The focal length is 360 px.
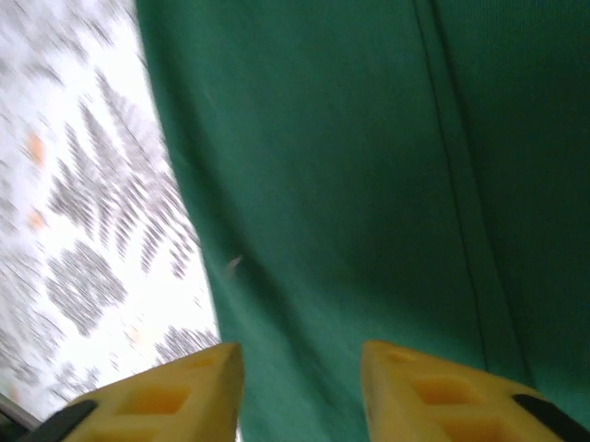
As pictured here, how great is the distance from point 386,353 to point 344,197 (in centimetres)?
5.1

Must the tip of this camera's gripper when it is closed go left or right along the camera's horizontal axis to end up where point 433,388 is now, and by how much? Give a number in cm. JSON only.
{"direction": "right", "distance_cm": 2.6}

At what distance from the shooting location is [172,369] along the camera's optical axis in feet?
0.246

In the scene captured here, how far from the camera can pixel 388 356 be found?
0.261 ft

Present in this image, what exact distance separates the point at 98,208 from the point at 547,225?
0.631 feet

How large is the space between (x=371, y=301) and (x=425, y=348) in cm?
2.1

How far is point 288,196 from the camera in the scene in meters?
0.125

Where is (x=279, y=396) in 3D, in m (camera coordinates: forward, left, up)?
(0.141, 0.007, -0.069)

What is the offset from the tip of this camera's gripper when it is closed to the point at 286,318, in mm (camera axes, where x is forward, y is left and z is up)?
(41, 5, -1)

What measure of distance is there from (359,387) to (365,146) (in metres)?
0.082

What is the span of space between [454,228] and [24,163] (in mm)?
238

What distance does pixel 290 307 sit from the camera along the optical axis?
0.132 meters

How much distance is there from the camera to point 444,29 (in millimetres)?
95

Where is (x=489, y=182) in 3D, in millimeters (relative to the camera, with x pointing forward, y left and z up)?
(98, -53, 10)

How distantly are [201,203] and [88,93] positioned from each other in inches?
3.52

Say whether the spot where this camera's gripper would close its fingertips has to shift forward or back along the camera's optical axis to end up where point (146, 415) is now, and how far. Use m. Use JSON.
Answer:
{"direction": "back", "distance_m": 0.034}

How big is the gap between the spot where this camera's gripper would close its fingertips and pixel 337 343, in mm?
34

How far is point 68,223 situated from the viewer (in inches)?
7.87

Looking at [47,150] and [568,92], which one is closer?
[568,92]

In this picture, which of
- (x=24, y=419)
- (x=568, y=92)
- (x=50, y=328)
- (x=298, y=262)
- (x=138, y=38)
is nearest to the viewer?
(x=568, y=92)

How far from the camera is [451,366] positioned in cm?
7.3

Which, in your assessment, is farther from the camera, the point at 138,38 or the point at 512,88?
the point at 138,38

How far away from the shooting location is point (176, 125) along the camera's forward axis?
0.478 feet

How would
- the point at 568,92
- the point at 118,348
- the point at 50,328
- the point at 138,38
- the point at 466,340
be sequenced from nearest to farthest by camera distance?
the point at 568,92 < the point at 466,340 < the point at 138,38 < the point at 118,348 < the point at 50,328

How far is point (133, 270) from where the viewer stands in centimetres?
17.9

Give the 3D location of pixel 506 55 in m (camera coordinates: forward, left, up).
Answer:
(0.090, -0.053, 0.042)

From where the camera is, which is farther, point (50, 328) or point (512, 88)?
point (50, 328)
